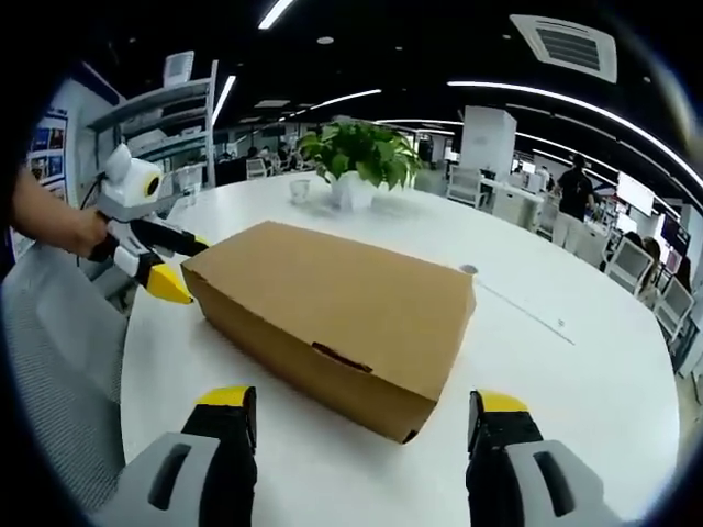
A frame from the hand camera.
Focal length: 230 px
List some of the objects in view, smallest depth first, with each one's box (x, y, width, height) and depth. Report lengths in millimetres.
brown cardboard box: [182, 222, 293, 220], 146 mm
green potted plant: [299, 121, 122, 89], 583 mm
clear glass cup: [290, 180, 20, 24], 748 mm
white office chair: [538, 194, 21, 44], 1981 mm
white desk: [481, 179, 64, 53], 2463 mm
white office chair: [446, 166, 42, 43], 2843 mm
white office chair: [246, 158, 22, 22], 4049 mm

